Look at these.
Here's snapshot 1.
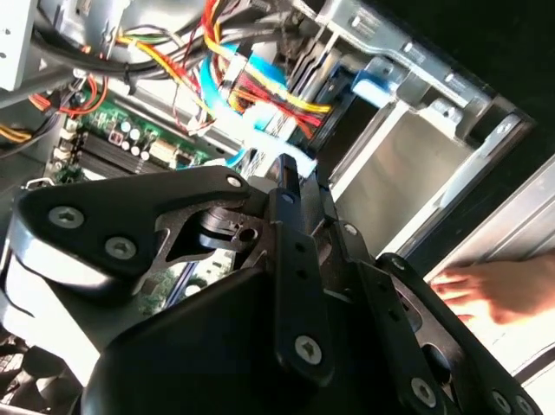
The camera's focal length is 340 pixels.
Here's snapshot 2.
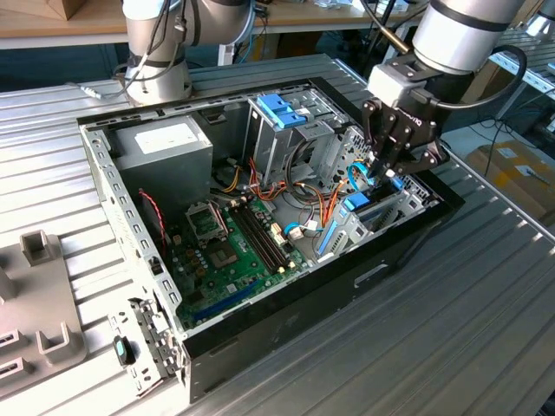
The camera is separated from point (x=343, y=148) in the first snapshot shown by 17.1 centimeters.
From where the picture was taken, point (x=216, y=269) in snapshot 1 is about 38.7 centimeters away.
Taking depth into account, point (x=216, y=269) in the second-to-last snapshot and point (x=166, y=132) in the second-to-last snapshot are 16.2 centimeters apart.
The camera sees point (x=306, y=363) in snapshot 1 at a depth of 6.3 centimeters.
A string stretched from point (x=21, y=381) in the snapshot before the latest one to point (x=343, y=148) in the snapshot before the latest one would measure 34.4 centimeters.
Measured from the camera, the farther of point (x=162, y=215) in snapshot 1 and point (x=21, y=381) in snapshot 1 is point (x=21, y=381) in snapshot 1.
